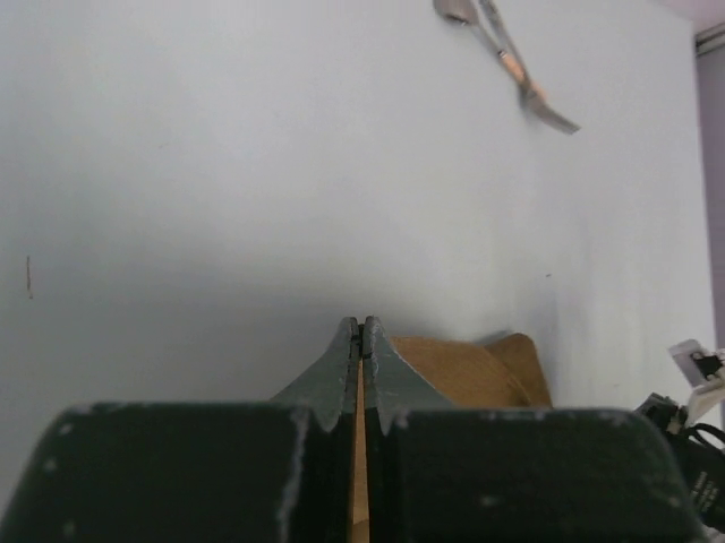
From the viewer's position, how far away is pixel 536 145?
498 millimetres

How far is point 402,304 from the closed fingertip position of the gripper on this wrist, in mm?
247

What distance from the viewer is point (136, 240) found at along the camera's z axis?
29.4 cm

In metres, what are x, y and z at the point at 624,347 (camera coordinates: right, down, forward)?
(0.330, 0.102, 0.558)

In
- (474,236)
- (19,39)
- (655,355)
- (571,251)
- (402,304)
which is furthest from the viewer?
(655,355)

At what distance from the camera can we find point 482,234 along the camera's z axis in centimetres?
44.7

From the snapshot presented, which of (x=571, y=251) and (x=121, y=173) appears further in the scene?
(x=571, y=251)

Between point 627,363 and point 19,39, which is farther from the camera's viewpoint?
point 627,363

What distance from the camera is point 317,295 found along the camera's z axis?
0.355m

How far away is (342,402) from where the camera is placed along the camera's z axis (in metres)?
0.082

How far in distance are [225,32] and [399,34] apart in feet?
0.532

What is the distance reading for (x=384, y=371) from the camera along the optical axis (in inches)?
3.90

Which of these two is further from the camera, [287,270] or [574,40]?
[574,40]

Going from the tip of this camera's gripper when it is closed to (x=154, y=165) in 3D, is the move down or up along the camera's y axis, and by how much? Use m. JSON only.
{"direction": "up", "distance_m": 0.086}

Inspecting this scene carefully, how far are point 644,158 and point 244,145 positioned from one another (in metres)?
0.549

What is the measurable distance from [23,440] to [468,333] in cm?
34.4

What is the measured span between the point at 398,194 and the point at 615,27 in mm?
440

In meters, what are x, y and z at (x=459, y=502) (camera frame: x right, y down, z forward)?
(0.007, 0.017, 0.031)

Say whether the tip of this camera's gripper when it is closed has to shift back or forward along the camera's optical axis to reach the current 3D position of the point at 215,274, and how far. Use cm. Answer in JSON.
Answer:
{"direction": "forward", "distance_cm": 16.7}

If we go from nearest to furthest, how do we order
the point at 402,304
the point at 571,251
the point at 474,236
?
1. the point at 402,304
2. the point at 474,236
3. the point at 571,251

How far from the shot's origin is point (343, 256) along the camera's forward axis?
36.9cm

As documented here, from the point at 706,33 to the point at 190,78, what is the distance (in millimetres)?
830

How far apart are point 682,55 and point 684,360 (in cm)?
54.7

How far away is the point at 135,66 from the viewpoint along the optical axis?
29.9cm

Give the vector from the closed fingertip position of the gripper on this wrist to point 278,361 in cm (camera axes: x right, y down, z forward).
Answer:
(-6.1, 5.2, 18.4)

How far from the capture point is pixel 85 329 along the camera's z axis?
0.276 metres

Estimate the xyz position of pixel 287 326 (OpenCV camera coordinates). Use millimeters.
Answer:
(-58, 44, 340)
